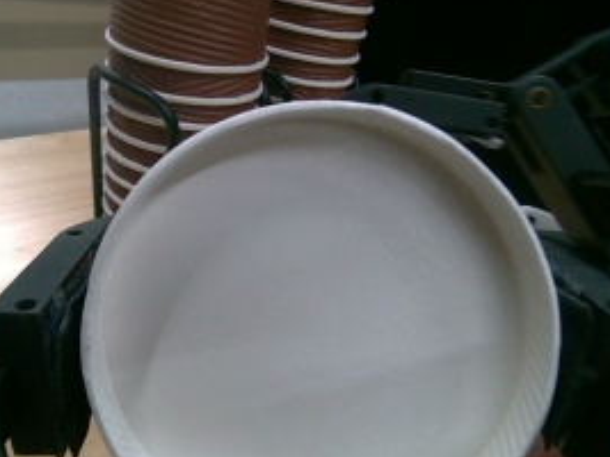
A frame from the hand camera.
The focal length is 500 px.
[request] distance from camera to the surface at column 302, row 3? Give it in centimeters. A rough figure will do. Answer in JSON.
[reply] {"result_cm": 30}
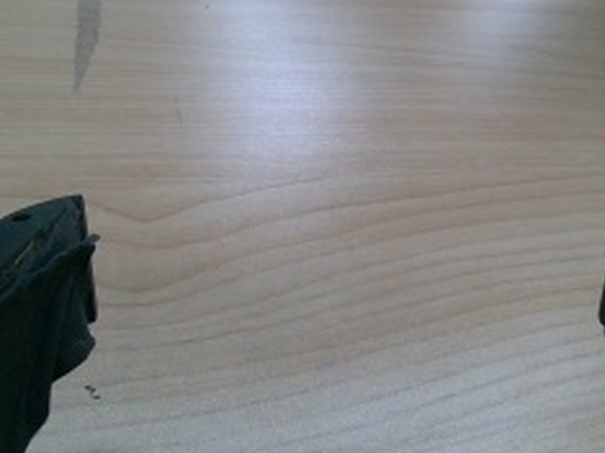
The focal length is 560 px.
[request] distance from camera to the surface at column 474, row 204? Give it in centimeters. A rough figure will do. Answer in JSON.
[reply] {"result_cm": 19}
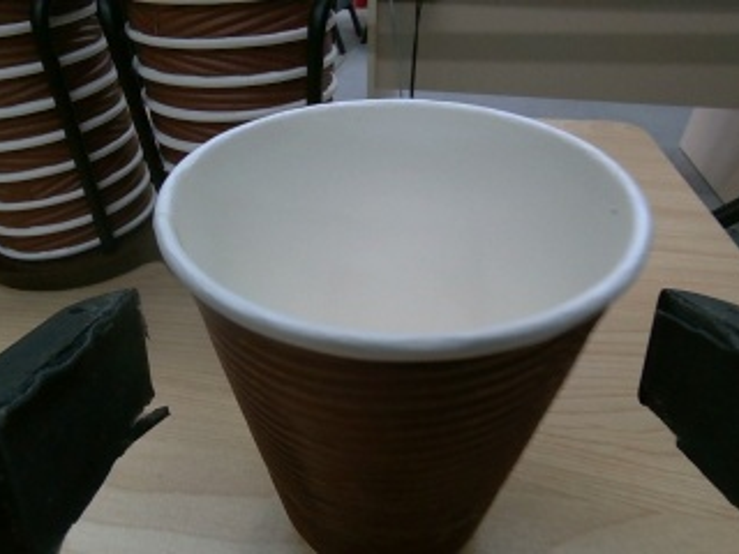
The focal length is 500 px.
[request] distance from camera to the surface at column 509, row 289? Give it in centimeters. A rough figure will do. Answer in JSON.
[reply] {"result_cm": 13}
